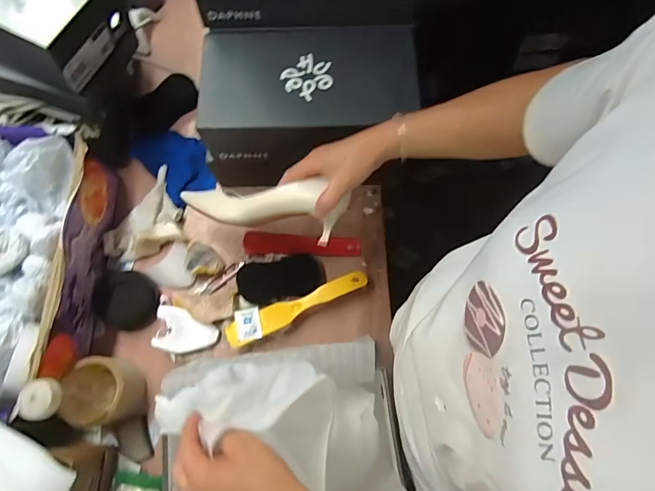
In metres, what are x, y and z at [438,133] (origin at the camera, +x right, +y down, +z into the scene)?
(0.120, -0.123, 0.459)

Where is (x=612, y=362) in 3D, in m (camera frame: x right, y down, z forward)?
(0.146, 0.060, 0.221)

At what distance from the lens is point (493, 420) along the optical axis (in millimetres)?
291

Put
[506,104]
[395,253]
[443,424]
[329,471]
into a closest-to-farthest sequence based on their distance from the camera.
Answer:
1. [443,424]
2. [506,104]
3. [329,471]
4. [395,253]

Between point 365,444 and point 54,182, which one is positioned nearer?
point 365,444

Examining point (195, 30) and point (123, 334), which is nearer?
point (123, 334)

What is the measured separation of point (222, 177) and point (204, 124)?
0.143m

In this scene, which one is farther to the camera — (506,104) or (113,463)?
(113,463)

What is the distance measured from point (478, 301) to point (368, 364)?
261 millimetres

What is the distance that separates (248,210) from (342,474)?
14.06 inches

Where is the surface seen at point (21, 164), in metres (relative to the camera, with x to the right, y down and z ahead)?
(-0.426, -0.113, 0.546)

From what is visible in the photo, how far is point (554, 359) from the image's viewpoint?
0.818 ft

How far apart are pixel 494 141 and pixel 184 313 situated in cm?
48.6

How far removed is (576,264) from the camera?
9.73 inches

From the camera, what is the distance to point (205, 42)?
580 millimetres

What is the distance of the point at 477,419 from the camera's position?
317 millimetres

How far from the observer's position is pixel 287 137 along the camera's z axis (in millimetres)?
560

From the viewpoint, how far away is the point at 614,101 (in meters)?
0.277

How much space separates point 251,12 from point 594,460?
0.588m

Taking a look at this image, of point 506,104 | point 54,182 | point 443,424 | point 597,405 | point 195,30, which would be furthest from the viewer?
point 195,30

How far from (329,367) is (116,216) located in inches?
17.92

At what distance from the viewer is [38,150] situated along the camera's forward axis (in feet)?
1.791

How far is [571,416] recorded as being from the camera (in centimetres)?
23.2
